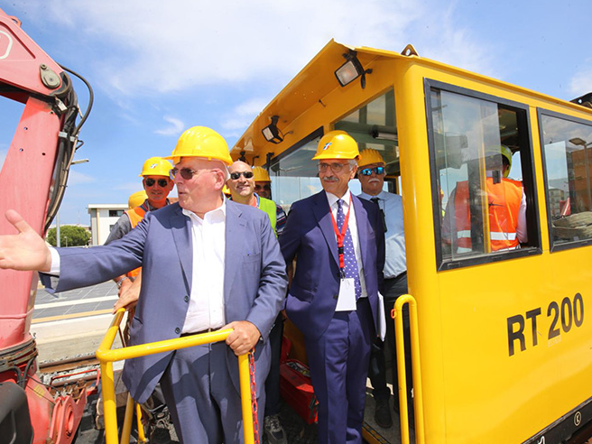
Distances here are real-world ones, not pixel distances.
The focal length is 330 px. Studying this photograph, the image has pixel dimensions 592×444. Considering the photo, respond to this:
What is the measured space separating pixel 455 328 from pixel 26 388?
266 cm

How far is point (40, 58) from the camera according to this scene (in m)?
2.27

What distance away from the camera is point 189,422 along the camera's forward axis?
1609 millimetres

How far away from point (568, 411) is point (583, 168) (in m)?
1.89

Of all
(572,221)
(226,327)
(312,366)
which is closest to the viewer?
(226,327)

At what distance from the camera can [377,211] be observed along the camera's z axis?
7.44 feet

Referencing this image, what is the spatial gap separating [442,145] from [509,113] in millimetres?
910

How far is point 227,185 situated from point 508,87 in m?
2.38

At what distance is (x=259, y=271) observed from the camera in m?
1.82

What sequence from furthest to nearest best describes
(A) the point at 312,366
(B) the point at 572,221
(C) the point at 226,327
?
(B) the point at 572,221 > (A) the point at 312,366 > (C) the point at 226,327

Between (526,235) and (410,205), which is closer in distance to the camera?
(410,205)

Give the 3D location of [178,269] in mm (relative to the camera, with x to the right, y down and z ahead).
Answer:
(-565, 227, 1624)

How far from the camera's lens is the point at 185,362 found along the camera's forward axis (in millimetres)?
1607

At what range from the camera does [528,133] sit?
224cm

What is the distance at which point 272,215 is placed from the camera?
3.10 meters

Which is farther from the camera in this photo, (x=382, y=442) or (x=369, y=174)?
(x=369, y=174)

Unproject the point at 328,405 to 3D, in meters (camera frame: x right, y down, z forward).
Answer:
(0.19, 1.07, 1.94)

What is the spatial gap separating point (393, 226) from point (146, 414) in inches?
95.2

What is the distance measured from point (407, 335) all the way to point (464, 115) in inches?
58.0

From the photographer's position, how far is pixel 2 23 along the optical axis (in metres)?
2.14

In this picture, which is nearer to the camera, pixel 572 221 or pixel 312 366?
pixel 312 366

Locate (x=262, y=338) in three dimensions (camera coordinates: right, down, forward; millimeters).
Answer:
(-171, 594, 1705)

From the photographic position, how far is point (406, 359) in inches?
88.0
